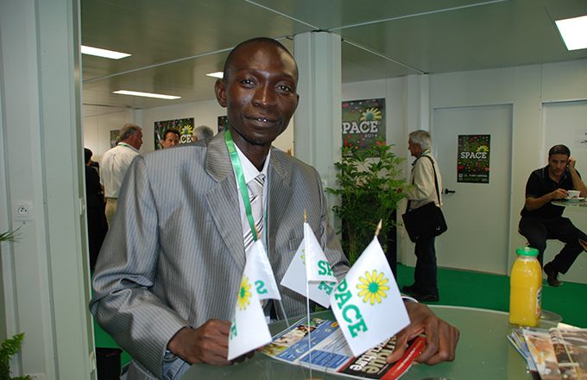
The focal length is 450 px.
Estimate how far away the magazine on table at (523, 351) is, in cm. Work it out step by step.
Opposite edges: (516, 328), (530, 371)
Real span ≈ 10.3 cm
Apparent span = √((530 − 516)² + (371 − 328)²) = 45 px
Depth = focal length × real span / apparent span = 450 × 10.3 / 45 = 103.0 cm
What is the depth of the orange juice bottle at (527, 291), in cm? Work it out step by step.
Opposite edges: (526, 246), (524, 326)
Real span ≈ 21.3 cm
Apparent span = √((526 − 524)² + (326 − 246)²) = 80 px
Depth = focal length × real span / apparent span = 450 × 21.3 / 80 = 119.8 cm
